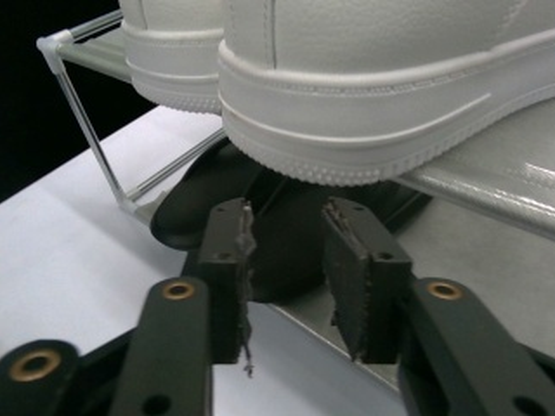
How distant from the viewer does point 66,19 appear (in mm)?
1058

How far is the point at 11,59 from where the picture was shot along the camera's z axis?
3.269ft

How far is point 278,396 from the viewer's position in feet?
0.887

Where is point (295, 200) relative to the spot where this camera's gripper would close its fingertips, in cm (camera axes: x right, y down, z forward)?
(1.5, -1.4, 24.9)

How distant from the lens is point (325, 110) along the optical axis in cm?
11.6

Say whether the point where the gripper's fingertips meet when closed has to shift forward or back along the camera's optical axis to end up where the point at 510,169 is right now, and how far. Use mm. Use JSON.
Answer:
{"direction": "forward", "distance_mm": 35}

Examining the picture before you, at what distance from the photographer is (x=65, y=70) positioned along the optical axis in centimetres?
31.4

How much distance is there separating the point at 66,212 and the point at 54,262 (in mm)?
77

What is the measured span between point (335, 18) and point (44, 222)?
1.422 feet

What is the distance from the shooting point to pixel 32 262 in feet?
1.242

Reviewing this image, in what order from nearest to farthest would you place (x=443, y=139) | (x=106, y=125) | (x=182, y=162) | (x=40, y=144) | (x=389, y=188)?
(x=443, y=139), (x=389, y=188), (x=182, y=162), (x=40, y=144), (x=106, y=125)

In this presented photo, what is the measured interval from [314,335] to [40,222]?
1.116 feet

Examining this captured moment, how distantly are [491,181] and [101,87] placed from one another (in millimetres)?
1300

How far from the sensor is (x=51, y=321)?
1.073ft

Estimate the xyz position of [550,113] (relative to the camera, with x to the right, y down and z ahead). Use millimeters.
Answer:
(120, -42, 173)

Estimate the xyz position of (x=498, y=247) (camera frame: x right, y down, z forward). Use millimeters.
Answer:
(192, 34, 340)

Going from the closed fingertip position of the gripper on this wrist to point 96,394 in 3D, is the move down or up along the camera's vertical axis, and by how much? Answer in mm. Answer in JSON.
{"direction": "down", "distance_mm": 26}

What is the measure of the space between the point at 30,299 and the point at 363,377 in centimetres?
31.0

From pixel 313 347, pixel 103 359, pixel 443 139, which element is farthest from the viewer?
pixel 313 347

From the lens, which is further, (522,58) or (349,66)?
(522,58)

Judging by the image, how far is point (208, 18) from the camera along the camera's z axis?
154mm

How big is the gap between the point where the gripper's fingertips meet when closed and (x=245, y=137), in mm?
43

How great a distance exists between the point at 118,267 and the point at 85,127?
14.1cm

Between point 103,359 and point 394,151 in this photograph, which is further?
point 394,151

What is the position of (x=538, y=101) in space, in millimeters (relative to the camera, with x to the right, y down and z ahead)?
(117, -48, 176)

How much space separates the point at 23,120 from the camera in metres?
1.079

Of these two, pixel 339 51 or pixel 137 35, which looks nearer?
pixel 339 51
